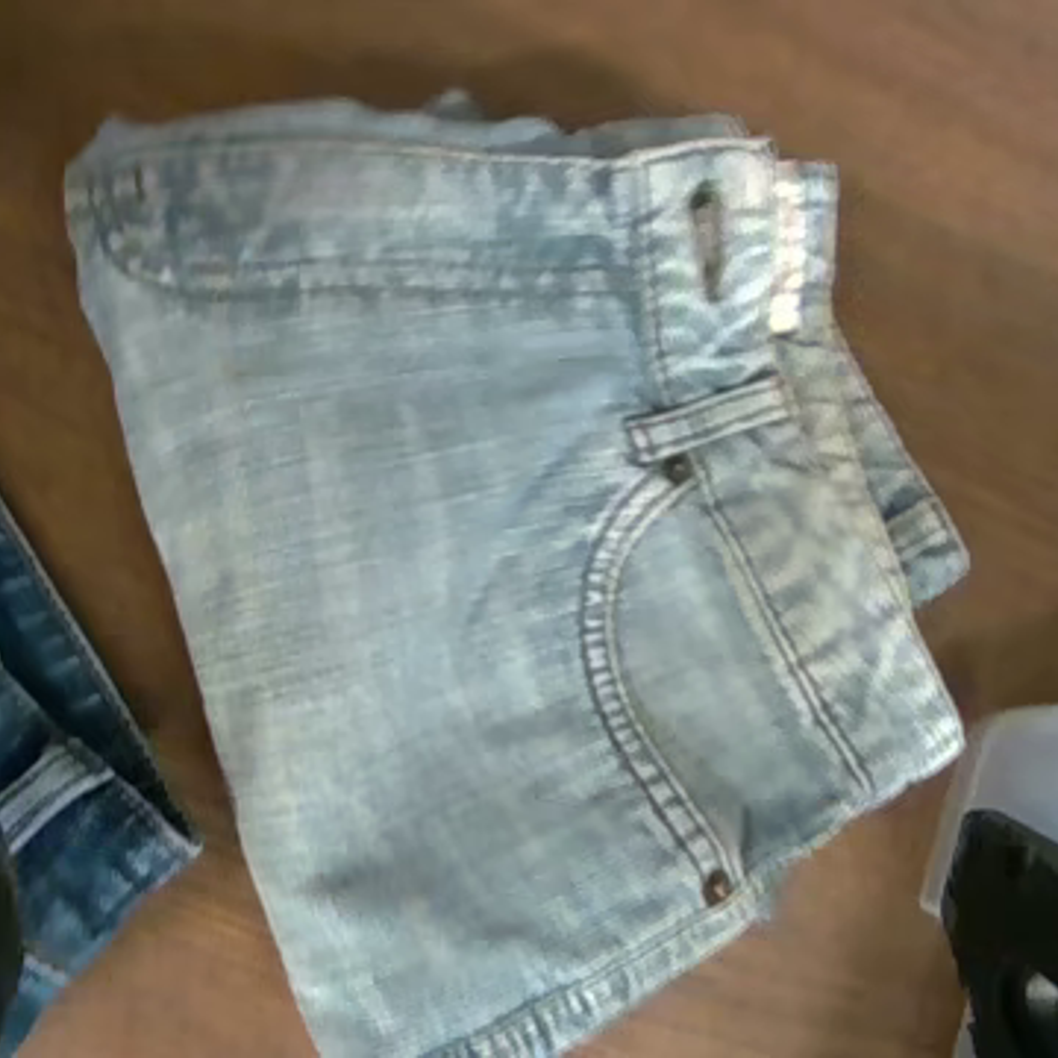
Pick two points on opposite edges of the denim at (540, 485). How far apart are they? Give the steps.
Real span: about 21.9 cm
Edge pixels: (430, 111), (683, 968)
Span in the image = sqrt((683 - 430)^2 + (968 - 111)^2) = 894 px
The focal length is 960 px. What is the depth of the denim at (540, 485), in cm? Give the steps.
Distance = focal length * real span / span in the image = 960 * 21.9 / 894 = 23.5 cm
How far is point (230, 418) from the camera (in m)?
0.22
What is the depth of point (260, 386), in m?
0.22
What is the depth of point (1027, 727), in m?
0.27
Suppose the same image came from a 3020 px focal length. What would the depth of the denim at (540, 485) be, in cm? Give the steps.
Distance = focal length * real span / span in the image = 3020 * 21.9 / 894 = 74.0 cm
